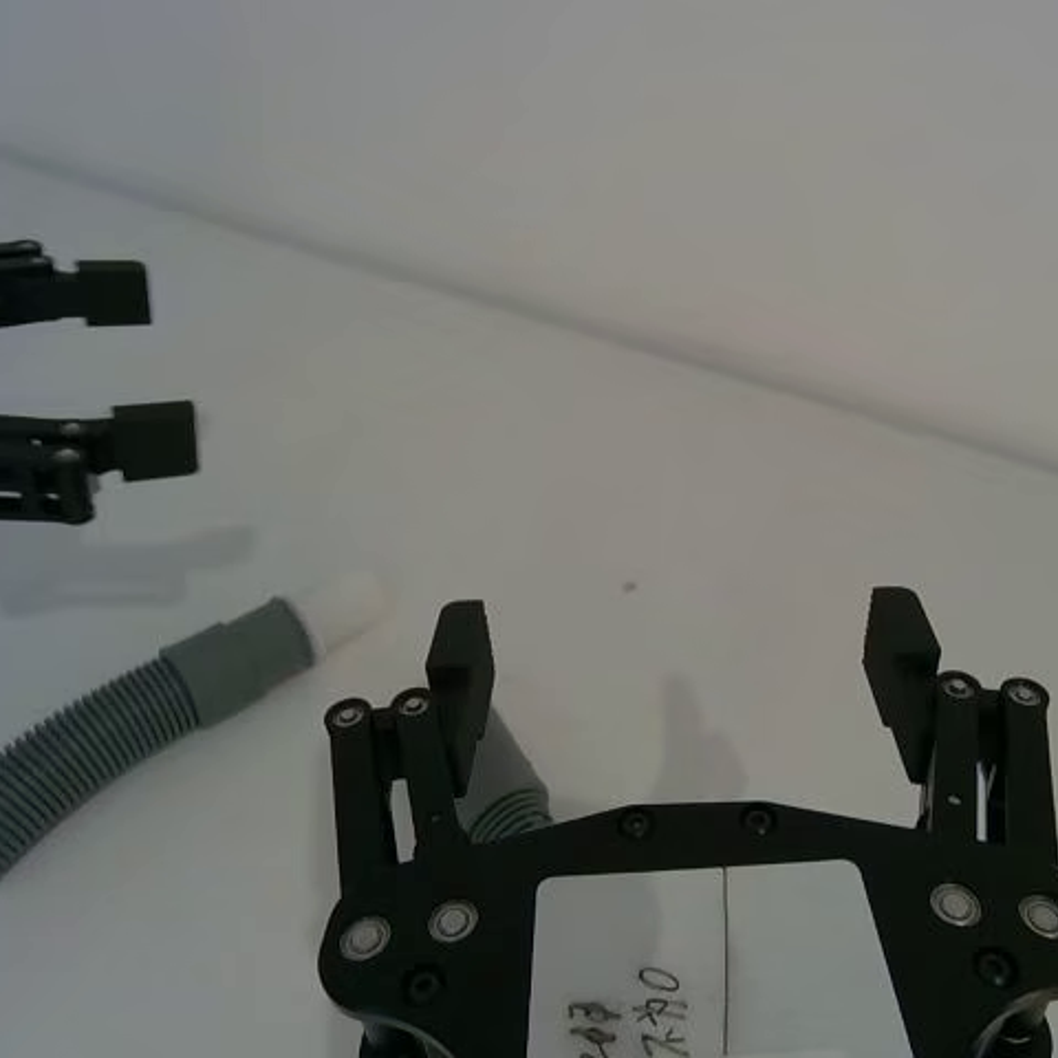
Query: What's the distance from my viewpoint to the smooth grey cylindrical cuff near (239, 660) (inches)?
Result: I'd estimate 10.5 inches.
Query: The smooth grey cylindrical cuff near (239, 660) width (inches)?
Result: I'd say 1.0 inches.
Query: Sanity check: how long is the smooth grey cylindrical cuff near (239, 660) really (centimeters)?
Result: 4.0 centimeters end to end.
